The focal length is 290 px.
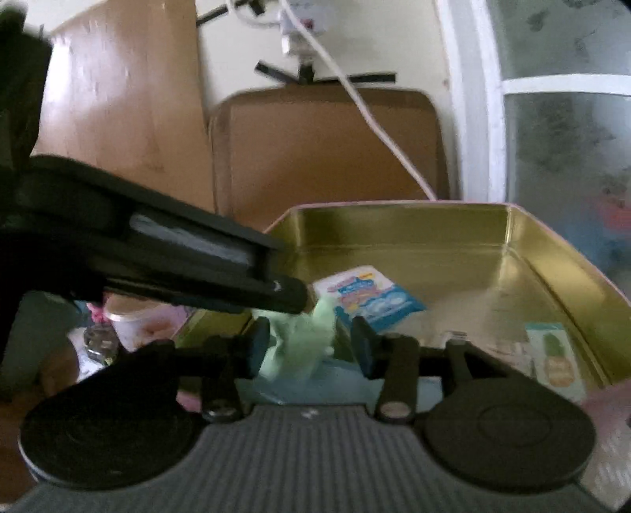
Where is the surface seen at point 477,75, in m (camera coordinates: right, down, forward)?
(0.273, -0.283, 0.349)

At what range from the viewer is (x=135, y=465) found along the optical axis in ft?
0.11

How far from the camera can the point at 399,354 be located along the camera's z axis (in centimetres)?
8.0

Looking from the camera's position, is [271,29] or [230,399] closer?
[230,399]

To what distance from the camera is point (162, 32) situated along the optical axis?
338 millimetres

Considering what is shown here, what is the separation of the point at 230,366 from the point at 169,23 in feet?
1.73

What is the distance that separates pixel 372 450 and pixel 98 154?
0.58 m

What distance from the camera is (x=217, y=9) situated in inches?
13.33

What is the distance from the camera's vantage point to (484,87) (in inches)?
13.94

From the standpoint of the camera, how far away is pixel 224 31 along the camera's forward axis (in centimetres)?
35.8

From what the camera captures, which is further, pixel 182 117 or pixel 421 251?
pixel 182 117

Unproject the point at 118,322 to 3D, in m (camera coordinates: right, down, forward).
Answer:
(-0.166, 0.062, 0.216)

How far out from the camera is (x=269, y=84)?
1.304 ft

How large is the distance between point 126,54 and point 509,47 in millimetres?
612

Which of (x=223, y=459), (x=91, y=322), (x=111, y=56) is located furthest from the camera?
(x=111, y=56)

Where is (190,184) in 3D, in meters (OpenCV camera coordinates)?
(-0.191, -0.110, 0.446)

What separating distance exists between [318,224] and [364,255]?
0.233ft

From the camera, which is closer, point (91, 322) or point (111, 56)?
point (91, 322)

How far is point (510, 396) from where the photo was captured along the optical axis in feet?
0.17

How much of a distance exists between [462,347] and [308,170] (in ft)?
1.21

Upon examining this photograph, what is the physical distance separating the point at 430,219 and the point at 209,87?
1.256 feet

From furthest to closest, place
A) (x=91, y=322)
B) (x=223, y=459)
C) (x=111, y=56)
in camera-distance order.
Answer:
(x=111, y=56), (x=91, y=322), (x=223, y=459)

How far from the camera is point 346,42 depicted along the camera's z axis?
37.5cm
